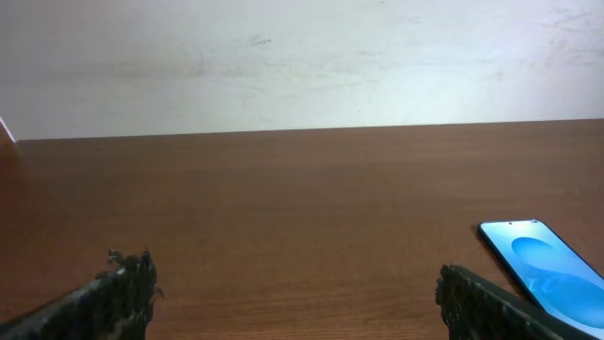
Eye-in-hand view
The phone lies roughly 0.319 m from the fingertips.
